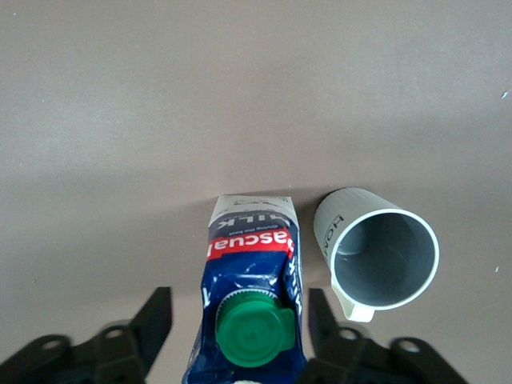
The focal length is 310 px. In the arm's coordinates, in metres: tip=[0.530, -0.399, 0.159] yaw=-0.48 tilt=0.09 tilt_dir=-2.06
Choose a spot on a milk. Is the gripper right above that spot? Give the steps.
Milk: pixel (252, 288)
Going straight down, the gripper lands at: (239, 312)
Gap right in the picture ≈ 0.008 m
Gap up in the picture ≈ 0.024 m
Picture right, in the arm's axes = (cos(yaw), sin(yaw)) = (cos(-0.48), sin(-0.48)) = (0.887, -0.462)
Picture up, in the arm's axes = (-sin(yaw), cos(yaw)) = (0.462, 0.887)
Move = gap right × picture right + gap up × picture up = 0.008 × (0.887, -0.462) + 0.024 × (0.462, 0.887) = (0.018, 0.018) m
Goal = tip + move = (0.530, -0.399) + (0.018, 0.018) = (0.548, -0.381) m
Length of the move = √(0.018² + 0.018²) = 0.025 m
Lined up (within 0.02 m)? 0.025 ≥ 0.02, so no
